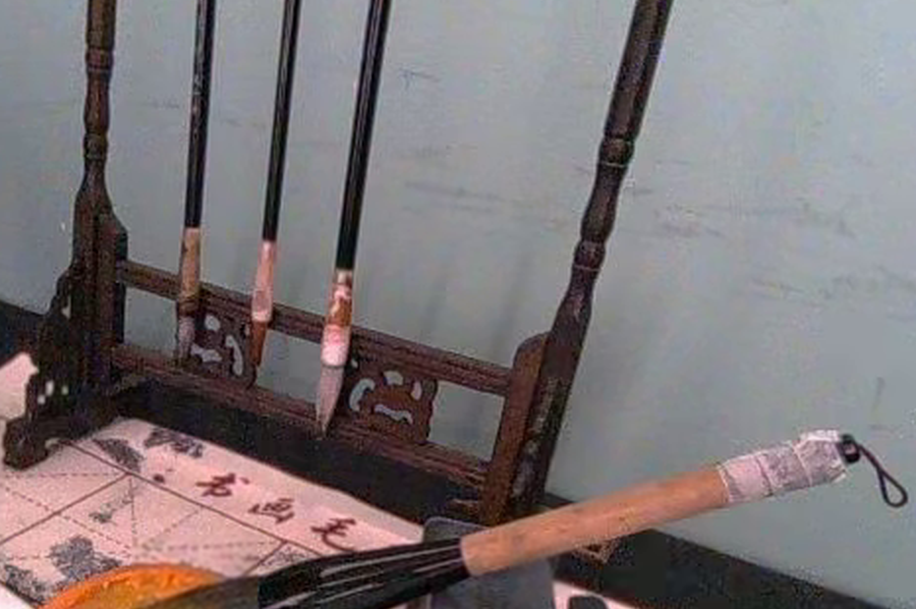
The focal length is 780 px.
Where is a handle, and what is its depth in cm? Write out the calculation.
Position in the image: (812, 460)
Edge pixels: (463, 553), (841, 452)
Size in the image = √((841 - 463)² + (553 - 452)²) = 391 px
Real size ≈ 10.9 cm
Distance = focal length · real size / size in the image = 780 · 10.9 / 391 = 21.7 cm
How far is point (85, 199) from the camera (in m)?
0.39
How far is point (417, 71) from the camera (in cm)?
42.9
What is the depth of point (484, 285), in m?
0.45
